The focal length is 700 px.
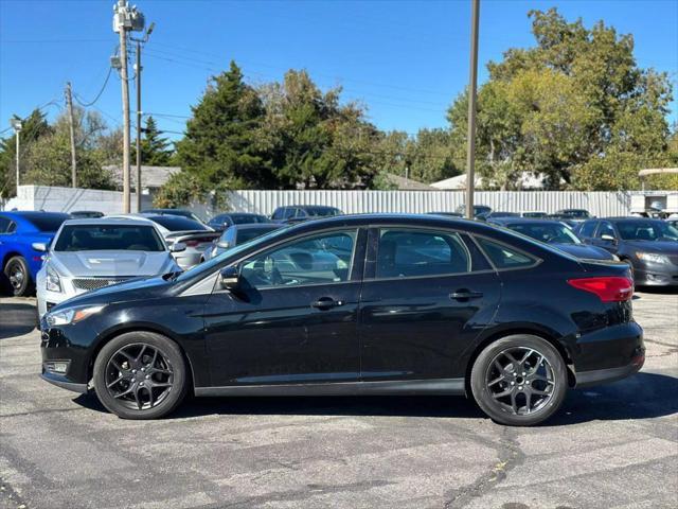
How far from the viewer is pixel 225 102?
150ft

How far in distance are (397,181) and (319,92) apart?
9.60 m

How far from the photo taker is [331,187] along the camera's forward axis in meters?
48.9

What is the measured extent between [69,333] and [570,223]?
17964 millimetres

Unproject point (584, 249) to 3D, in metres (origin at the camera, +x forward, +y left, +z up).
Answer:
(12.02, -4.24, 0.08)

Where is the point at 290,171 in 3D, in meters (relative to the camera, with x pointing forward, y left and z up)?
(45.84, 3.18, 5.48)

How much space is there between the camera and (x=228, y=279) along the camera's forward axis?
5.18 meters

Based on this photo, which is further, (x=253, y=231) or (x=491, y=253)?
(x=253, y=231)

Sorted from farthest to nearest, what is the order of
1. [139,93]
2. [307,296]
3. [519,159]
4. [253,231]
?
[519,159], [139,93], [253,231], [307,296]

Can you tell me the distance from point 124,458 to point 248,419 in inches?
44.4

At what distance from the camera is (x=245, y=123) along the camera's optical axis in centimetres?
4538

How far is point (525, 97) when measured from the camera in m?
46.8

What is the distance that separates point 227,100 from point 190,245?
112 feet

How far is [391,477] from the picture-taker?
430cm

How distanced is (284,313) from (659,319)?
7.62m

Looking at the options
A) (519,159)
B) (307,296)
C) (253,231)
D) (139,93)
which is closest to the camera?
(307,296)

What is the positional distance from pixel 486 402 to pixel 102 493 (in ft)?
9.23

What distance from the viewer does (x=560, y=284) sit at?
17.5 feet

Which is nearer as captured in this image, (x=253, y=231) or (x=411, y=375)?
(x=411, y=375)

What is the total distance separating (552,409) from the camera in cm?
529

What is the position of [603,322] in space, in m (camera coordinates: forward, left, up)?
(5.32, -2.02, -0.52)

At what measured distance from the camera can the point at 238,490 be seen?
4102 millimetres

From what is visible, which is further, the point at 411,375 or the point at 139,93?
the point at 139,93
